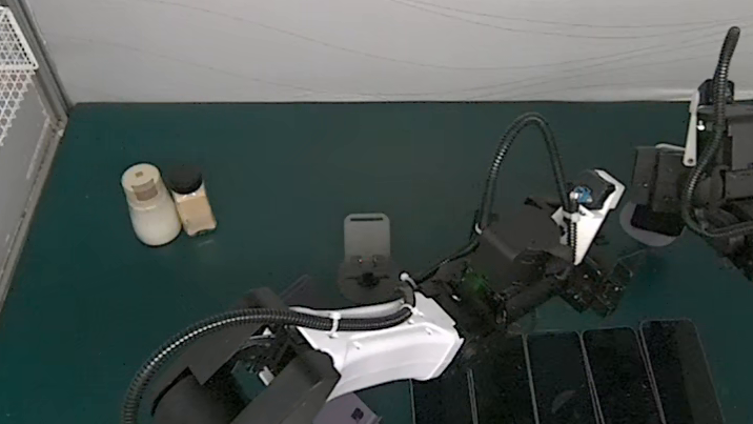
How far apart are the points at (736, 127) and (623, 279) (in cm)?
18.6
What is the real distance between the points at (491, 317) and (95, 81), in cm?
82.6
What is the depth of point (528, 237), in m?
0.693
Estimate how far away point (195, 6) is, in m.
1.135
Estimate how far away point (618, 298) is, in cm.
77.8
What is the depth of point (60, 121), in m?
1.255
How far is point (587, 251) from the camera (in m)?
0.771
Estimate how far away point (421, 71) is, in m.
1.227
